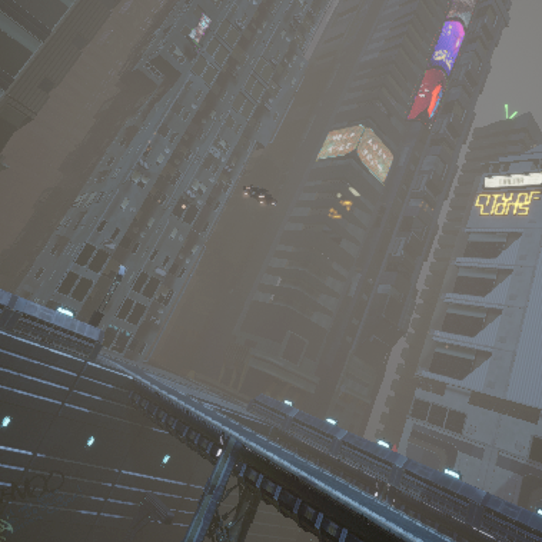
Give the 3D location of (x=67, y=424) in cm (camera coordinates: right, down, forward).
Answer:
(-1309, 989, 3283)

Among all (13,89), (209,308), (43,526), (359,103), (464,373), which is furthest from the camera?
(359,103)

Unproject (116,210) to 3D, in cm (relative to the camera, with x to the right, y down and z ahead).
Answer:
(-1506, -615, 4732)

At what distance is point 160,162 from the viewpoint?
163 ft

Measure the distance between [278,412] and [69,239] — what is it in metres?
29.6

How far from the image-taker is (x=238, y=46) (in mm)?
55739

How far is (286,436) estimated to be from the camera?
4197 cm

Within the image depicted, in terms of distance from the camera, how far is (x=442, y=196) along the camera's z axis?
7338 centimetres

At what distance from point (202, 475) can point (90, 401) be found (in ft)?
38.9

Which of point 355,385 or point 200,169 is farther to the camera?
point 355,385

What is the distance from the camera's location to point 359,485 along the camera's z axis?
35.0 meters

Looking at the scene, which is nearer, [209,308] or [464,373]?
[464,373]

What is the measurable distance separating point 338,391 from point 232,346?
1615cm

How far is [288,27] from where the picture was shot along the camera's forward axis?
191 ft

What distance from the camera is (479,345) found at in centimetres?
5871

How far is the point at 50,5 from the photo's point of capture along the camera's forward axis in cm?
4476

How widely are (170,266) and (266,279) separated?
70.4 ft

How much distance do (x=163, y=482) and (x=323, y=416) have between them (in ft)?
105

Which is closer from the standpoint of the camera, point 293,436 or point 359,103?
point 293,436

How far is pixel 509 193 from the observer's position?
65.2 metres

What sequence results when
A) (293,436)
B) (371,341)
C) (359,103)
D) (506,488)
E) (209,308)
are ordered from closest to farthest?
(293,436) < (506,488) < (371,341) < (209,308) < (359,103)

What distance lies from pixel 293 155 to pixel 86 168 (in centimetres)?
3168

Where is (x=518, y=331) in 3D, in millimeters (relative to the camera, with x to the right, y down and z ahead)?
(31681, 7637, 55792)
